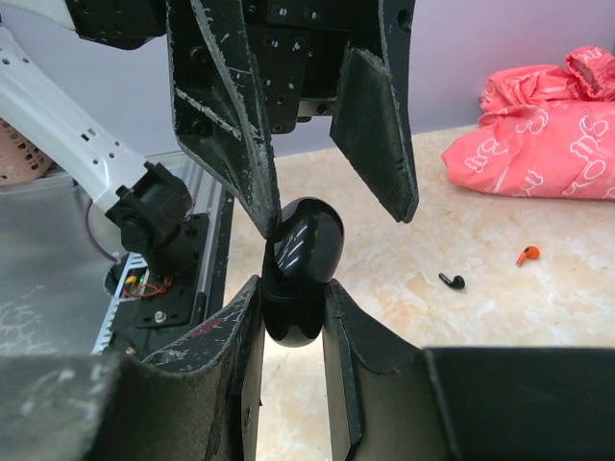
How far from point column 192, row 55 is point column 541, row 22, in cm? 69.9 cm
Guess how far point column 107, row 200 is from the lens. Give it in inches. 15.9 in
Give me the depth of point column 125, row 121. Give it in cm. 70.3 cm
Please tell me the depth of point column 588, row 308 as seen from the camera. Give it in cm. 39.6 cm
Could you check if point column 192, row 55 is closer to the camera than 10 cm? no
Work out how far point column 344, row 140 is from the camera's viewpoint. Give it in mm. 183 mm
